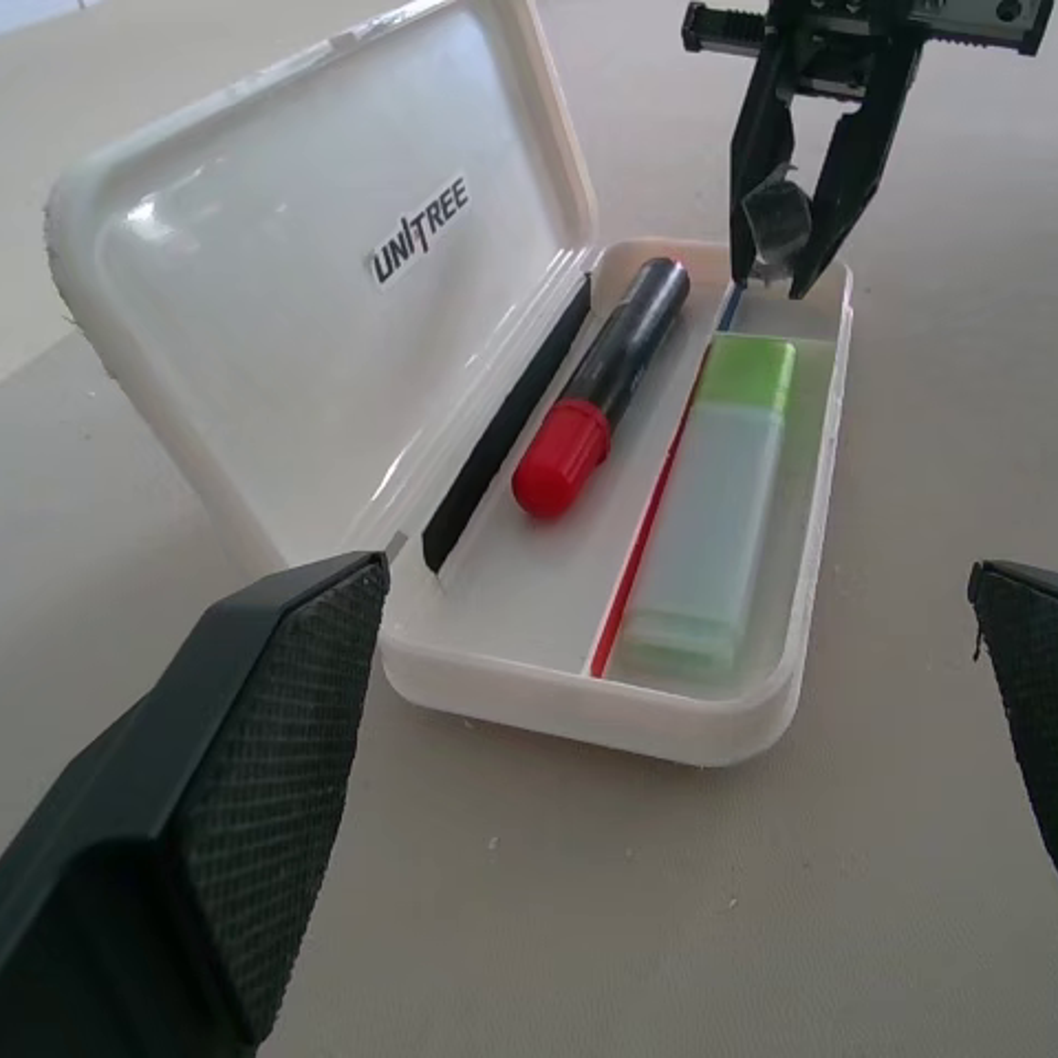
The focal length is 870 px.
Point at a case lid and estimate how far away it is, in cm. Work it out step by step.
Position in the image: (318, 270)
Edge pixels: (260, 74), (454, 472)
Size in pixels = sqrt((454 - 260)^2 + (472 - 74)^2) = 443 px
True size ≈ 9.1 cm
Distance = focal length * true size / size in pixels = 870 * 9.1 / 443 = 17.9 cm
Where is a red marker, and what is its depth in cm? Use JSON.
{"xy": [567, 450], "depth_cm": 21.2}
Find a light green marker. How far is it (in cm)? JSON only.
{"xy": [691, 605], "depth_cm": 18.1}
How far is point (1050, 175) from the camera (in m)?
0.364
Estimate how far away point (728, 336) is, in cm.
24.8
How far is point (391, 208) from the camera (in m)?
0.202
